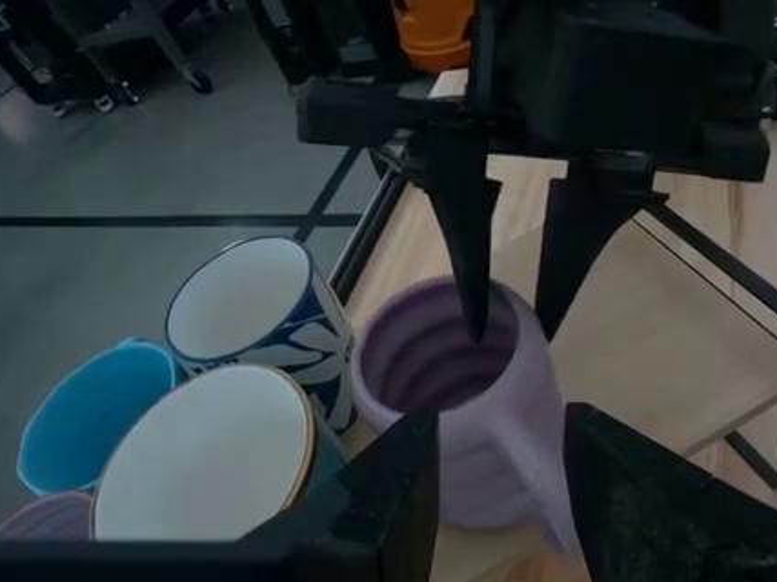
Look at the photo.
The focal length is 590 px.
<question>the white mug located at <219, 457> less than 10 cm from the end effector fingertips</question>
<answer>No.</answer>
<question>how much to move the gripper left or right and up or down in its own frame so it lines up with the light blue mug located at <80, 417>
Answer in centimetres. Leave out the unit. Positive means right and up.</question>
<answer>-21.4, -9.5</answer>
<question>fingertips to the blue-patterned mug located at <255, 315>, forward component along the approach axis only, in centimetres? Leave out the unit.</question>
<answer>18.1</answer>
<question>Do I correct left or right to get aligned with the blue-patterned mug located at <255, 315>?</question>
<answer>left</answer>
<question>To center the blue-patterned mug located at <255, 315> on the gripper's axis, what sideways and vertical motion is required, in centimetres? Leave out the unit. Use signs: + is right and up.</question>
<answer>-11.1, -3.6</answer>
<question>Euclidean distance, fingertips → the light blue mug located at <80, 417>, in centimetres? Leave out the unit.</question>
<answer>29.7</answer>
